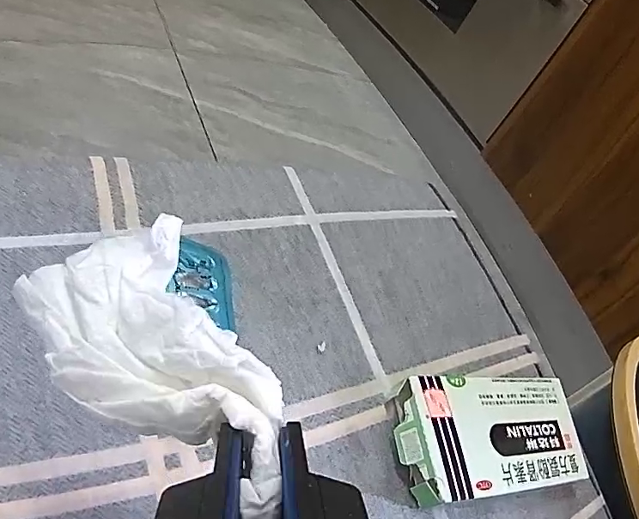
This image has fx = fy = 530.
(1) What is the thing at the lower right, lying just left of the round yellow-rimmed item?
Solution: A Coltalin medicine box
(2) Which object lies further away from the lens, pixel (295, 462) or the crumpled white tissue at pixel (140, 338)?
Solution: crumpled white tissue at pixel (140, 338)
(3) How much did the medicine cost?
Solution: I can't tell the price from this photo.
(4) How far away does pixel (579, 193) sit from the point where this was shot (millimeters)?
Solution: 707
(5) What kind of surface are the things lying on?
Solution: A grey mat with pale stripes
